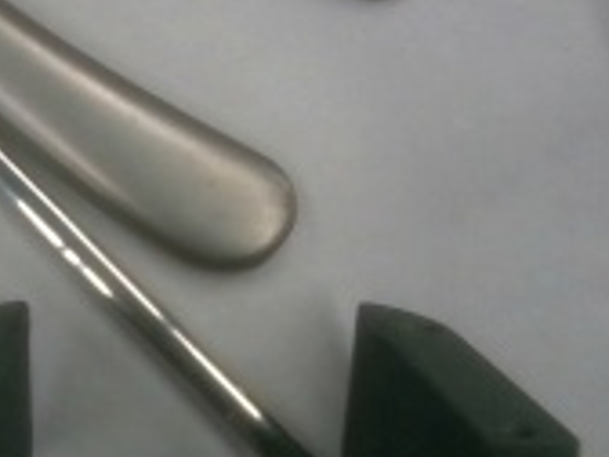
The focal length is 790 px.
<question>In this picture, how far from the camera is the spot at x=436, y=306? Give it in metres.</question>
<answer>0.120 m.</answer>
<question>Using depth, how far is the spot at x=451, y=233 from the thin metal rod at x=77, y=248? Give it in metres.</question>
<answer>0.054 m.</answer>
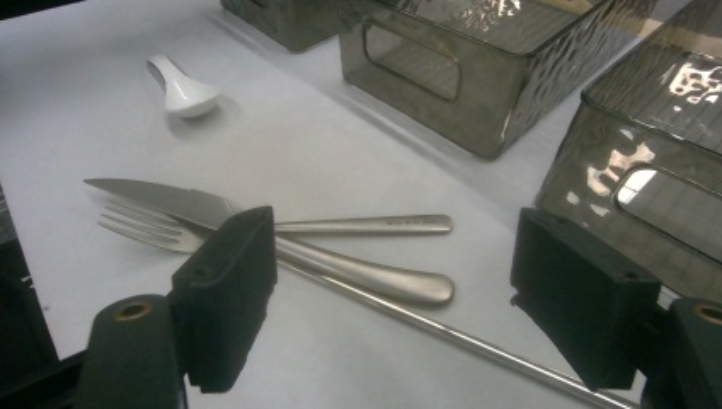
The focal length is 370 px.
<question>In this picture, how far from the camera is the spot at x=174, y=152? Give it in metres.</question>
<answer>0.265 m.</answer>
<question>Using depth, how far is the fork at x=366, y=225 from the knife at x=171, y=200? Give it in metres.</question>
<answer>0.124 m.</answer>
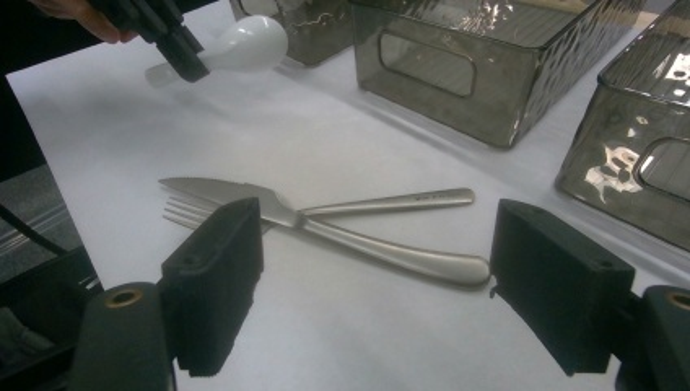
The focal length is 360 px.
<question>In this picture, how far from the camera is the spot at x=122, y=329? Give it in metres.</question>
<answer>0.055 m.</answer>
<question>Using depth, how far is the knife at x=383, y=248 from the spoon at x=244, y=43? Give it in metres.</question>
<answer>0.200 m.</answer>
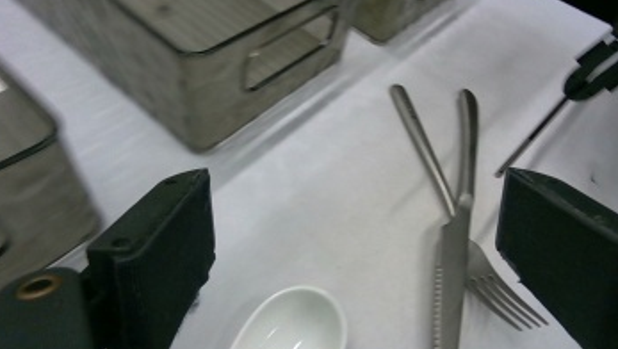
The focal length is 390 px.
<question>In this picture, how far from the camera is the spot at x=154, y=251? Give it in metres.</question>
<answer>0.069 m.</answer>
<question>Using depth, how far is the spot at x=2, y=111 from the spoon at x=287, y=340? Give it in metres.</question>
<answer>0.206 m.</answer>
